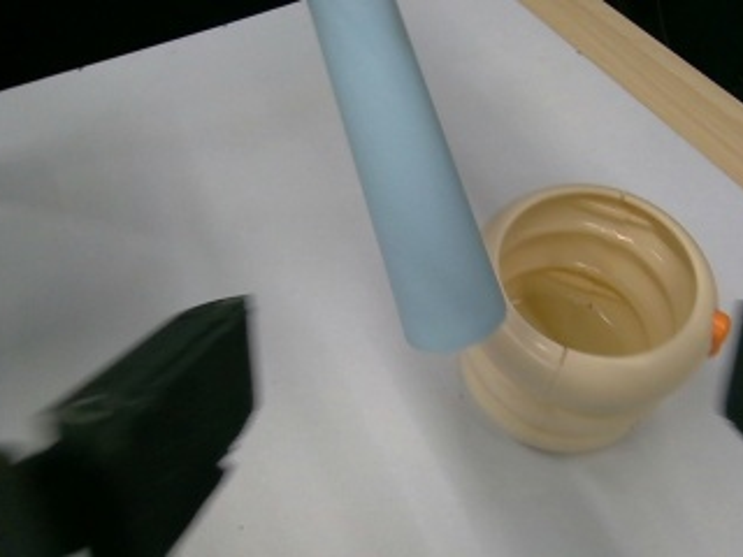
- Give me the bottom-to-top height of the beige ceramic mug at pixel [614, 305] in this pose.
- 4.0 in.
